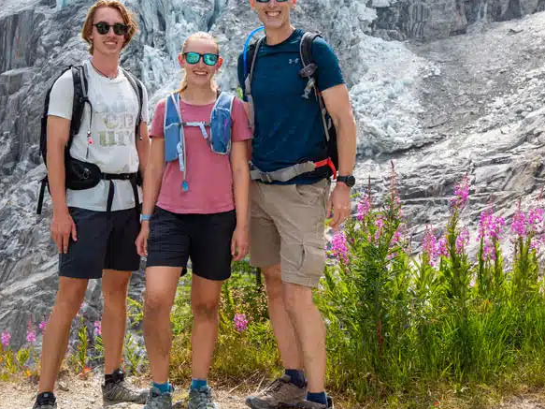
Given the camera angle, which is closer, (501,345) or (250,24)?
(501,345)

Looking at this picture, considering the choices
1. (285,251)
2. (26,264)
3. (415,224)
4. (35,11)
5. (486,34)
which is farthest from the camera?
(35,11)

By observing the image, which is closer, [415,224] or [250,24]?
[415,224]

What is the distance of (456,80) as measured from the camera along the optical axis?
1240 inches

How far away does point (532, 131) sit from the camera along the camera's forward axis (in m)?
25.2

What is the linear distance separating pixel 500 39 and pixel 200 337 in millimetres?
32353

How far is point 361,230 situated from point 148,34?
3118 cm

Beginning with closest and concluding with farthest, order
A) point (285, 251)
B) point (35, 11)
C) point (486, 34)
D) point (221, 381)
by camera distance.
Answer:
point (285, 251), point (221, 381), point (486, 34), point (35, 11)

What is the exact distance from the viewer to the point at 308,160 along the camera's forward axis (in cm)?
417

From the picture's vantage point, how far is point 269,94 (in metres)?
4.21

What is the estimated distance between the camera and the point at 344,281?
17.1 feet

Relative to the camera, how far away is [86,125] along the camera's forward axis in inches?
176

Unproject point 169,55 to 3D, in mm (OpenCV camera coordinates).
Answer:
(-4883, -7055, 32612)

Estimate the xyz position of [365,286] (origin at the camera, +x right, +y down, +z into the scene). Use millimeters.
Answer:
(610, 539, 4857)

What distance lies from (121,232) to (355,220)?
1732 mm

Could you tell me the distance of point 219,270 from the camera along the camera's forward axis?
4333mm

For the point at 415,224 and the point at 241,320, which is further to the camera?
the point at 415,224

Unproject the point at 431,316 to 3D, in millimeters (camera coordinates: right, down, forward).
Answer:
(1084, 759, 5060)

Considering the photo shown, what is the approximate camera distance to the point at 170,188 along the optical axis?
14.1 ft

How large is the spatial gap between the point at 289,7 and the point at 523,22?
33077 millimetres

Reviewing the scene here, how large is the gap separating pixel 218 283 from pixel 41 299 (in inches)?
934

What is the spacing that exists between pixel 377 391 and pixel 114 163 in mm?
2260

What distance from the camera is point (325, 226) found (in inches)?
170
